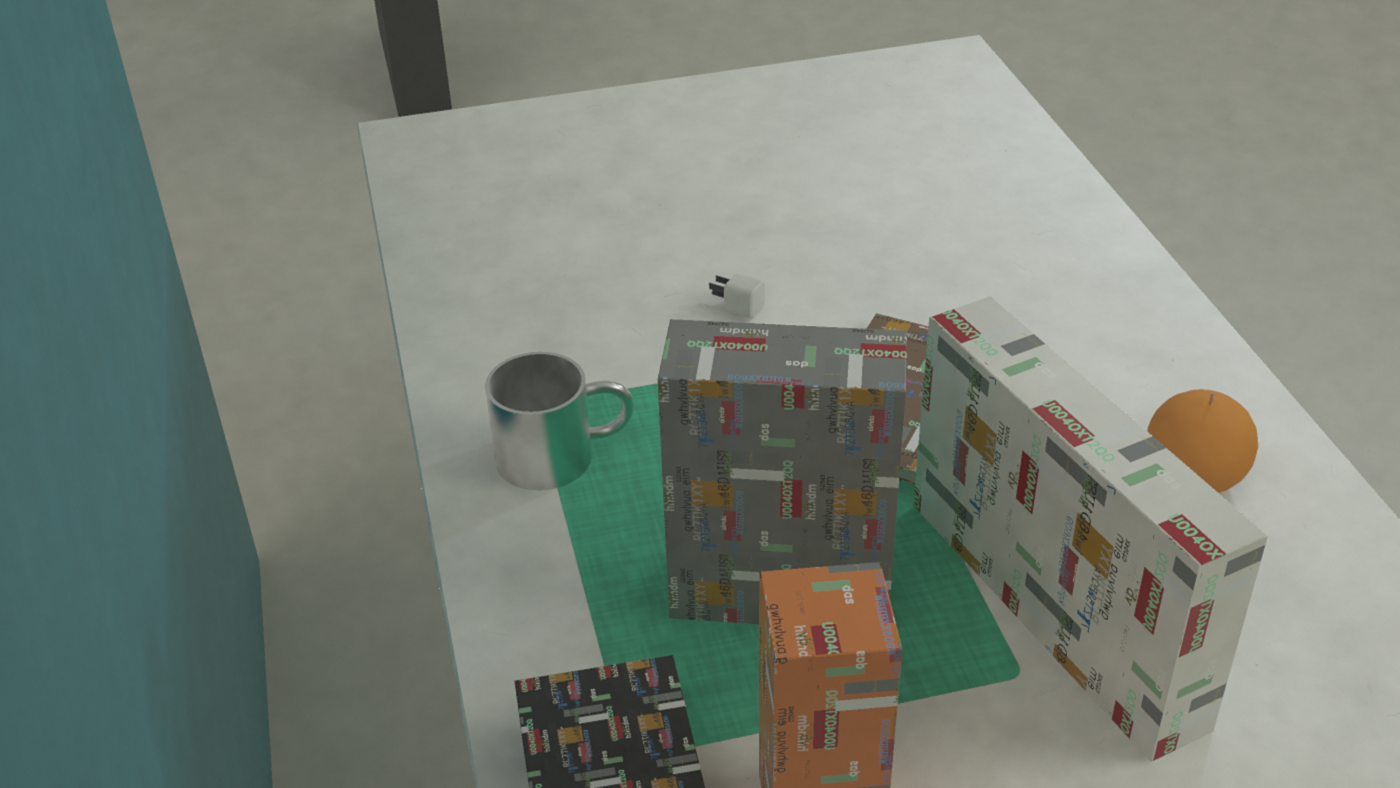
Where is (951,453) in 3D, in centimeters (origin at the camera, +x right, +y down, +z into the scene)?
(18.1, 4.3, 115.3)

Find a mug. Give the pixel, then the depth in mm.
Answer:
(550, 434), 1224 mm

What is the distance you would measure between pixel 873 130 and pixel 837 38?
5.111 ft

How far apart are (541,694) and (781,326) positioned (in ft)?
0.931

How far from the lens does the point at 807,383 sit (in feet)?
3.287

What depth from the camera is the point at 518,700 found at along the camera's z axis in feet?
3.369

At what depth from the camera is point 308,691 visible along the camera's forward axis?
1.900 meters

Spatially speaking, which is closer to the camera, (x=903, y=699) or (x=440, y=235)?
(x=903, y=699)

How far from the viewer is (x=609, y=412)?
1.330m

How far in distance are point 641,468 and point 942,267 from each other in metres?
0.384

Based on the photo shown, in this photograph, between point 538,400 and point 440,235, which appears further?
point 440,235

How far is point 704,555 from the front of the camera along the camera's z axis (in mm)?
1104

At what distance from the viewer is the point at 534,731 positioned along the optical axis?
1.007 metres

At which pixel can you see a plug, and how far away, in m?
(740,294), 1.412 m

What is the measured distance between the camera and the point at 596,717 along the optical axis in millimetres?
1015

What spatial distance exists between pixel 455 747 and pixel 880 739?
39.59 inches

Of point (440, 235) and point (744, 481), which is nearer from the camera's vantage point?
point (744, 481)

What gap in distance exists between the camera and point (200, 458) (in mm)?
1679

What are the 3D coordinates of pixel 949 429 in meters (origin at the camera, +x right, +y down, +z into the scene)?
(0.178, 0.025, 1.145)
